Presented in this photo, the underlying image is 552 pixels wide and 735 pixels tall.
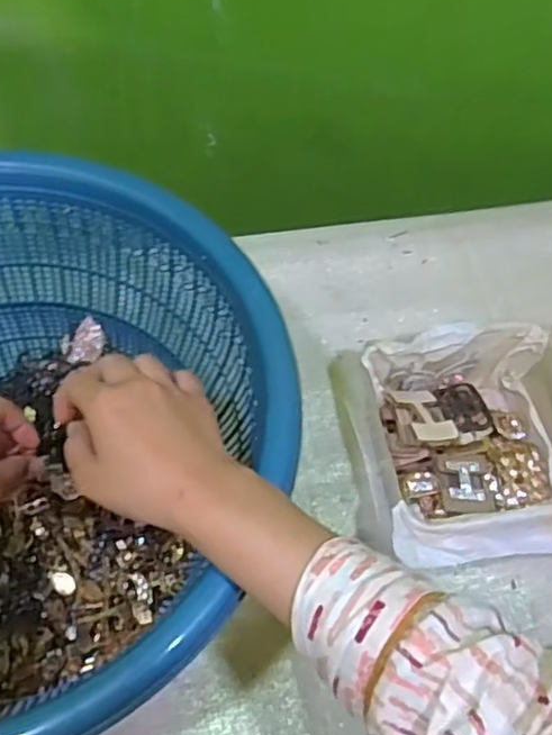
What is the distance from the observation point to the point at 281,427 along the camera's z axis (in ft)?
1.384

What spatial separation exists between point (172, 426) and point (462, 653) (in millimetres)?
178

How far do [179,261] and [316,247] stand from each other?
249mm

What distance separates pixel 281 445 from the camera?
1.367 ft

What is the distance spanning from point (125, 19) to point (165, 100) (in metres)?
0.134

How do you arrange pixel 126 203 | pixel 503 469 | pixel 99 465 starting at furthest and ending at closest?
pixel 503 469, pixel 126 203, pixel 99 465

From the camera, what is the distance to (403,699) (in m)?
0.300

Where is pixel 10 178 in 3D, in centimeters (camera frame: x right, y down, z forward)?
(-18.6, -13.3, 52.8)

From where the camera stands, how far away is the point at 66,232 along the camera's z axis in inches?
22.12

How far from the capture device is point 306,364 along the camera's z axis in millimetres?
675

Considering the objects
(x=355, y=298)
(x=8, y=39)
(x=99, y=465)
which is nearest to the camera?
(x=99, y=465)

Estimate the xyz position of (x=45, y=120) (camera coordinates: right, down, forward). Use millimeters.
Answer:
(-389, -417, 1271)

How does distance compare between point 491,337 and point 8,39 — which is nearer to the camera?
point 491,337

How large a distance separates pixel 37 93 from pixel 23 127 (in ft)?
0.230

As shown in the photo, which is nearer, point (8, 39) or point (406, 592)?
point (406, 592)

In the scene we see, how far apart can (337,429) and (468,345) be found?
133 millimetres

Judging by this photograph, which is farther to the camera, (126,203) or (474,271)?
(474,271)

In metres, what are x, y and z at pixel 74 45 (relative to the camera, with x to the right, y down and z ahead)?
(-0.313, -0.501, 1.170)

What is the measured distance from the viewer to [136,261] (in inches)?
21.92

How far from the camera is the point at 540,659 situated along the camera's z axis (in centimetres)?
30.7

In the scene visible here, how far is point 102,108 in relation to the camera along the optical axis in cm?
124.6

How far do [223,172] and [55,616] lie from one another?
0.951 meters

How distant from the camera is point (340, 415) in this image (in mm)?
650
